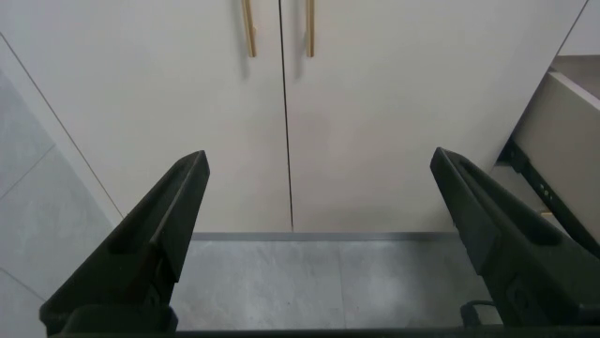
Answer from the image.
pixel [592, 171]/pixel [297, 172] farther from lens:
Pixel [297, 172]
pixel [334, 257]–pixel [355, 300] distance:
5 inches
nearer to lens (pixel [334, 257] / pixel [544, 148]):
Pixel [544, 148]
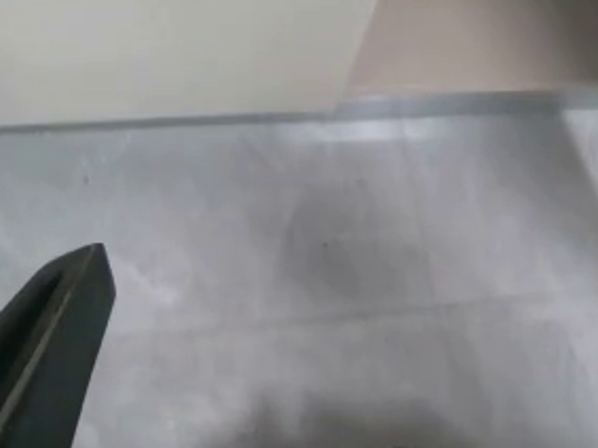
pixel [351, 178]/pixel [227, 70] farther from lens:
Pixel [351, 178]
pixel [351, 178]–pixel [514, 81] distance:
9 inches
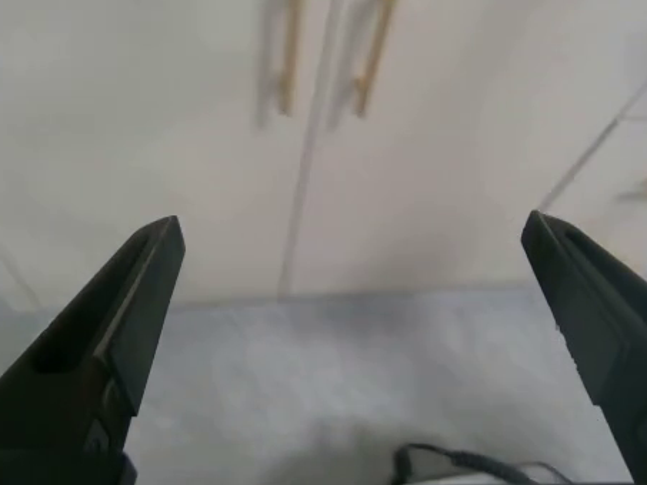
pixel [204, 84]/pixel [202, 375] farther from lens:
Pixel [202, 375]
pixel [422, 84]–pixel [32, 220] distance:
19 inches
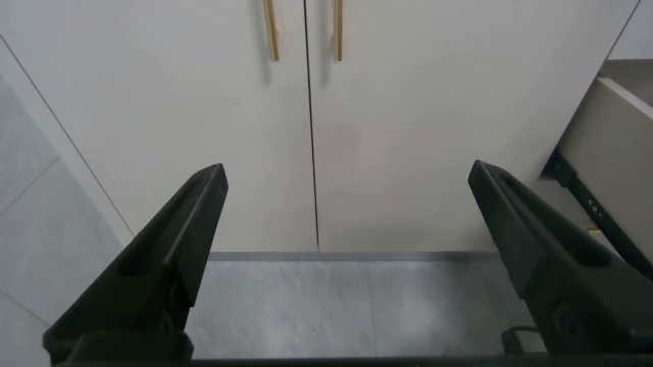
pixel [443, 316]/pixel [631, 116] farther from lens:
Pixel [443, 316]
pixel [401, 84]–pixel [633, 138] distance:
12 inches
